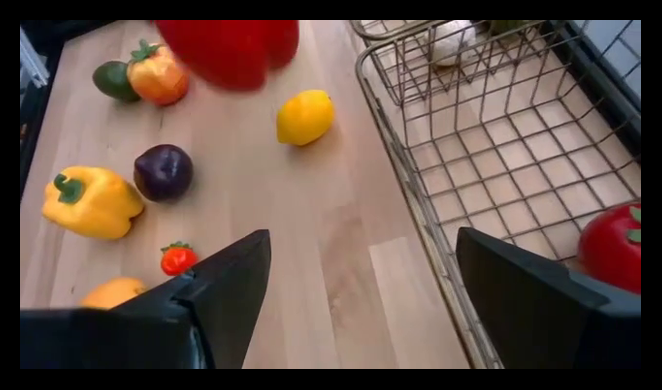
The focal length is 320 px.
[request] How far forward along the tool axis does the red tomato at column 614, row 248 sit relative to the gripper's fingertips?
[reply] 91 mm
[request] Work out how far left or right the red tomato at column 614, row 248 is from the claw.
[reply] Right by 183 mm
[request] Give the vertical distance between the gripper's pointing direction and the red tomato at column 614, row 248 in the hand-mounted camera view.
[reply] Down by 53 mm
